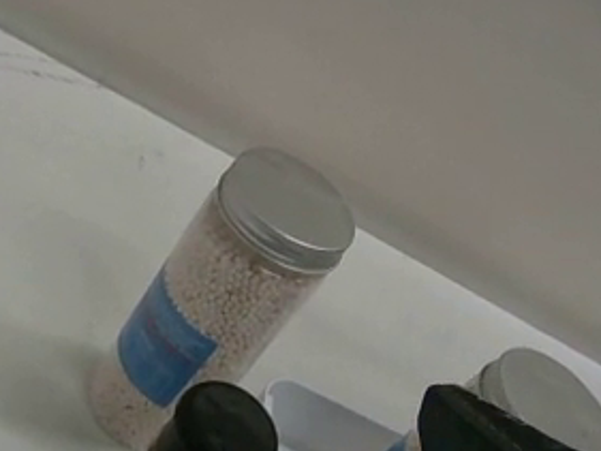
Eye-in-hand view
What's the camera depth reading for the surface at (559, 447) (mm)?
Answer: 110
The surface at (582, 24) is further than the surface at (315, 417) by how much (mm)?
Answer: 163
Can you tell how far the surface at (227, 120) is from the camera (mm)?
Answer: 654
Is the surface at (157, 189) at less than 300 mm from the camera? Answer yes or no.
Answer: no
Camera distance of the surface at (48, 334) (mm)?
Answer: 409
Say the depth of the surface at (52, 261). I need it in mm.
Answer: 449
I'm wondering how far the surface at (227, 120) is from the surface at (582, 24). I need it in mm.
Answer: 255
